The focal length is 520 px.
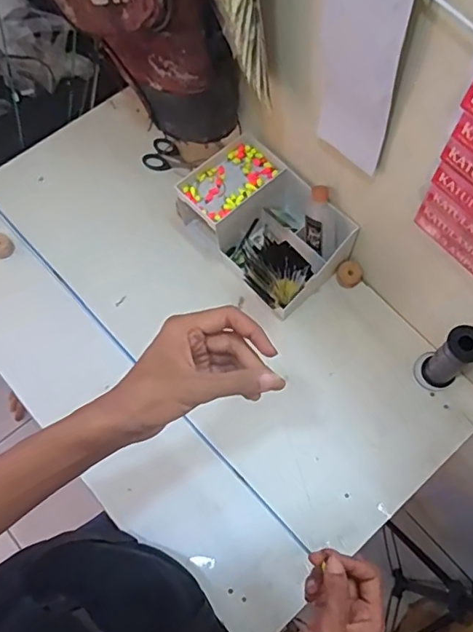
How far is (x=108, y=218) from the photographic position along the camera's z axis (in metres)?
0.877

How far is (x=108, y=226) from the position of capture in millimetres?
874

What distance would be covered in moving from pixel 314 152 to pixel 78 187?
0.409 meters

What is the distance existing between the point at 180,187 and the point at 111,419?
0.464 metres

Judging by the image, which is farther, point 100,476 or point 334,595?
point 100,476

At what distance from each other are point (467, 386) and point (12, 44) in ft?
3.069

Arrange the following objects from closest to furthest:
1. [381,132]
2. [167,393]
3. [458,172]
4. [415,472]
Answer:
[167,393] < [458,172] < [381,132] < [415,472]

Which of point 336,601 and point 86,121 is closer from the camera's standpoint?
point 336,601

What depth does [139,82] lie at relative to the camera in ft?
2.472

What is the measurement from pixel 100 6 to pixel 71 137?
1.163 feet

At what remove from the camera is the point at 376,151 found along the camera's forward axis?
0.572 meters

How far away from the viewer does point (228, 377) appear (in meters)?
0.395

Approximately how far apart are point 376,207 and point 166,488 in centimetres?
51.4

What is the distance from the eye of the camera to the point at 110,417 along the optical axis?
38.0 centimetres

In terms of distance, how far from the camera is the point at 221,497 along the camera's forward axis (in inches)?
26.80

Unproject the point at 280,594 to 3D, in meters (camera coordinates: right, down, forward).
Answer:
(0.056, 0.347, 0.617)

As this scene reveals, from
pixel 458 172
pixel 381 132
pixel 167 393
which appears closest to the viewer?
pixel 167 393

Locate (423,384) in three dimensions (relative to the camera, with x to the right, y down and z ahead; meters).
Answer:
(0.272, 0.099, 0.725)

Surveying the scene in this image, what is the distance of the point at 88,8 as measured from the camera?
2.006 ft

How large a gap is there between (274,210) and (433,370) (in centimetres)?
33.6

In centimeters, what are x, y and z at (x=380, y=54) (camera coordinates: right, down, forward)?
(13.1, -23.1, 47.4)

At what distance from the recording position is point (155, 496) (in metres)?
0.688

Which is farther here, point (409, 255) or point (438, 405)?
point (409, 255)
